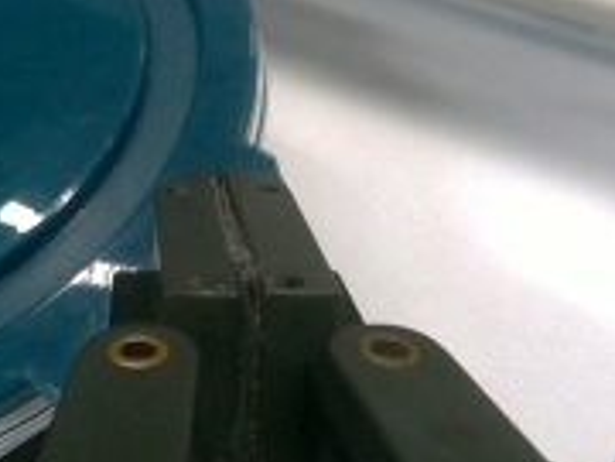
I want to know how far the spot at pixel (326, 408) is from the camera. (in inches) 2.9 in.
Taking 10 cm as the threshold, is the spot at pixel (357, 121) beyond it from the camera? Yes.
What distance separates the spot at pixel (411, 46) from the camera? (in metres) 0.228 m.
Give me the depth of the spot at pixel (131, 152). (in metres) 0.121 m.
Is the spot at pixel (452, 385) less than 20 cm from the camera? Yes.
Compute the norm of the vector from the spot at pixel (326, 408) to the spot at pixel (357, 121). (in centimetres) 14.8 cm.
